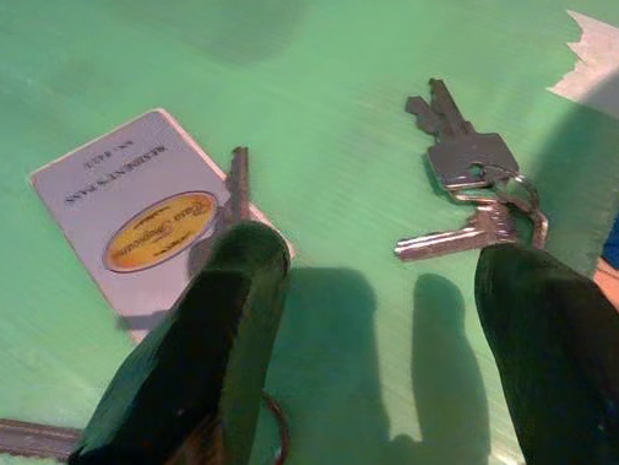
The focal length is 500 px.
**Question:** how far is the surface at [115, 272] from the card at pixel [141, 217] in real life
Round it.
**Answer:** 2 cm

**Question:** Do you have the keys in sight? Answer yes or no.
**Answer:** yes

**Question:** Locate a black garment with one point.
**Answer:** no black garment in this image

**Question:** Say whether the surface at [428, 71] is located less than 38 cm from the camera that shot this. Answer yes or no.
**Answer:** yes

